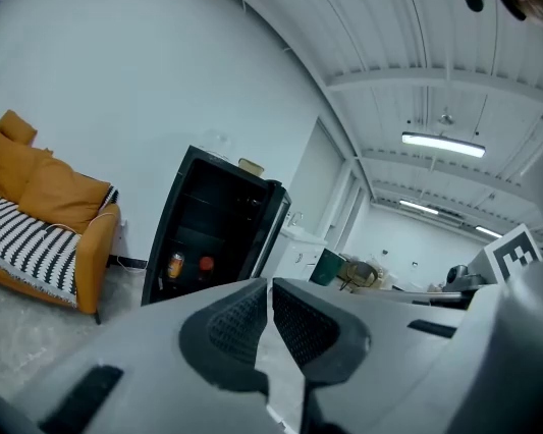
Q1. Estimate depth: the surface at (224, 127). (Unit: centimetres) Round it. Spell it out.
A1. one hundred fifteen centimetres

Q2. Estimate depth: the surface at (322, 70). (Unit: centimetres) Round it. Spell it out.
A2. one hundred forty-three centimetres

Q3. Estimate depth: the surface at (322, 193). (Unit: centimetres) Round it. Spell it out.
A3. two hundred ninety-one centimetres

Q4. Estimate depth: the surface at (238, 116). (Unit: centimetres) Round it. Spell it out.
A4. one hundred nineteen centimetres

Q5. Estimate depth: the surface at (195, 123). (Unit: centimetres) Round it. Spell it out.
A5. ninety-nine centimetres

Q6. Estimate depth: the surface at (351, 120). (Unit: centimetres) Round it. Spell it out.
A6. two hundred twenty-six centimetres

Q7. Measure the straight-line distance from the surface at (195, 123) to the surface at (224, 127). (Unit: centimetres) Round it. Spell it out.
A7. twenty-five centimetres

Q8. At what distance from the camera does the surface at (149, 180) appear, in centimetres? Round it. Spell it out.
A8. ninety-two centimetres

